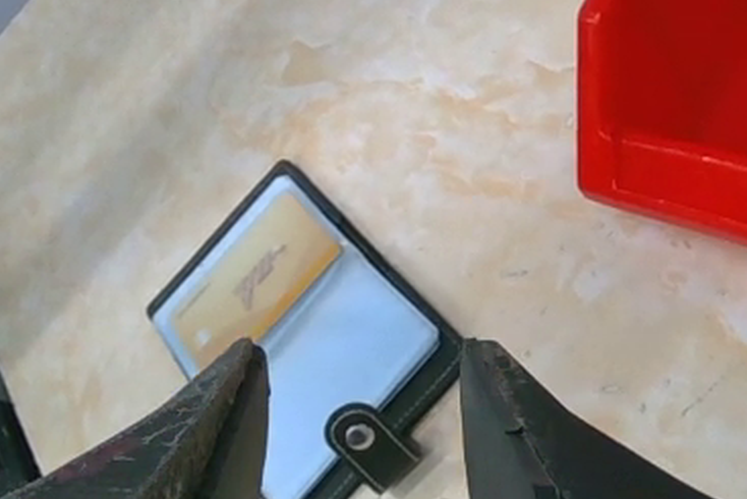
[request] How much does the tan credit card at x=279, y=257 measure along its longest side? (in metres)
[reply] 0.086
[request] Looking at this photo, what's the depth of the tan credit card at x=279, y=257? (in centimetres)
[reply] 40.3
